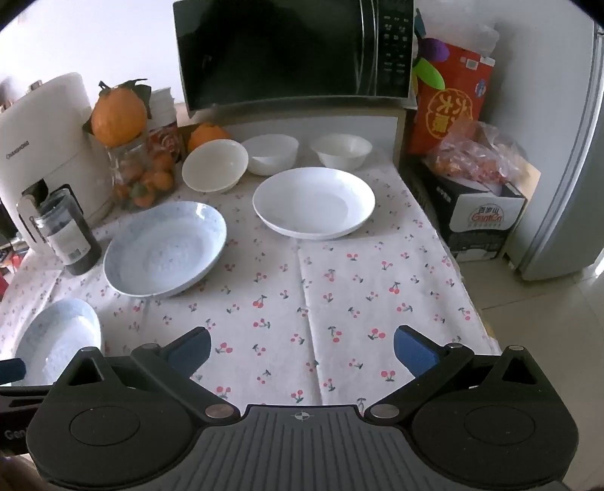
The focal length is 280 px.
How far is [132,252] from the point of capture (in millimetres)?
354

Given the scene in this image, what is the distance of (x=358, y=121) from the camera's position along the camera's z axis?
0.563 meters

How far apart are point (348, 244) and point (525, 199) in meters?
0.633

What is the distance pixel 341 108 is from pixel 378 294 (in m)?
0.437

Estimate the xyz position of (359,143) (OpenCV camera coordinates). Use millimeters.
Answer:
(111, -229, 510)

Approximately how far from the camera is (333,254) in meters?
0.349

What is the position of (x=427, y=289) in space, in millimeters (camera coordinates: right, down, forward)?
(143, 34, 302)

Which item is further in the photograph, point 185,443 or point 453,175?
point 453,175

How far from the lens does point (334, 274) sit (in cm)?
32.7

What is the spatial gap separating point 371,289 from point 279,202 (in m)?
0.203

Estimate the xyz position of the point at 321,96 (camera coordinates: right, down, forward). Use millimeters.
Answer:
(35, -319, 482)

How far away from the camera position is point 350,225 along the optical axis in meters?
0.383

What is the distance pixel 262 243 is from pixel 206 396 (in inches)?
12.36

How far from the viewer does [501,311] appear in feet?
2.056

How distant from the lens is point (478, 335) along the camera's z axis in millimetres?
254

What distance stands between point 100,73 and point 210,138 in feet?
1.243

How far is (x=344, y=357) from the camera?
251 millimetres

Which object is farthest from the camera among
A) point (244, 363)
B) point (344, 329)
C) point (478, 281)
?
point (478, 281)

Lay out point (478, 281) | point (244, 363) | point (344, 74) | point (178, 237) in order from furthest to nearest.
point (478, 281) → point (344, 74) → point (178, 237) → point (244, 363)

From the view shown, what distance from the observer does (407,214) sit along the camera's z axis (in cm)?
39.9

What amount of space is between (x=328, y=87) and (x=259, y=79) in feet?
0.436

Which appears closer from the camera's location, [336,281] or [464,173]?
[336,281]

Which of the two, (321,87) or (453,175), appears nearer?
(321,87)
